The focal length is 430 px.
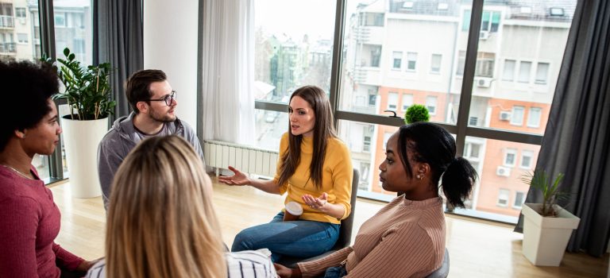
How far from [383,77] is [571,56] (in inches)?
62.9

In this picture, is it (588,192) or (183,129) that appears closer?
(183,129)

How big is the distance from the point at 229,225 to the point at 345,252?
1.97 metres

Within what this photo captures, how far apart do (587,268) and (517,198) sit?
964 millimetres

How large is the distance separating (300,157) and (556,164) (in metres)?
2.39

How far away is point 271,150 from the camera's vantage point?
460 centimetres

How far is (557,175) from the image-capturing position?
11.7 feet

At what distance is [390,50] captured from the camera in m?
4.20

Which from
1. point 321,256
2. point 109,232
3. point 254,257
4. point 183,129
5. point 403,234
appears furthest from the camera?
point 183,129

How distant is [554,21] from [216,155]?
11.7ft

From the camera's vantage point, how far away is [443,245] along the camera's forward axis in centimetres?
151

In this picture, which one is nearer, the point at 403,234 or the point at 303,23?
the point at 403,234

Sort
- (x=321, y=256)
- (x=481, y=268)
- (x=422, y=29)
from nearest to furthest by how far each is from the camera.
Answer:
(x=321, y=256) < (x=481, y=268) < (x=422, y=29)

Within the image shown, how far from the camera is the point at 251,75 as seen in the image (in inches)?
183

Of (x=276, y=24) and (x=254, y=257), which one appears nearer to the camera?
(x=254, y=257)

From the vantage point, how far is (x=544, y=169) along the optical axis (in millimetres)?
3635

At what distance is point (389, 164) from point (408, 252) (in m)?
0.37

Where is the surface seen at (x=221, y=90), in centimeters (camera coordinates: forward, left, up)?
(477, 93, 54)

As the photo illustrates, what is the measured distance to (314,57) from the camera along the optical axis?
14.9 ft

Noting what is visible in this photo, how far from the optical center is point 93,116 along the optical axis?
13.2 ft

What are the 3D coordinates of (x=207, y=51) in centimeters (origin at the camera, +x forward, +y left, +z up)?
(471, 107, 96)

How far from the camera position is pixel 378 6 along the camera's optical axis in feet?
13.6

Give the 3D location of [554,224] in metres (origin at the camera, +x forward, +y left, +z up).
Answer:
(3.21, -1.87, -0.64)
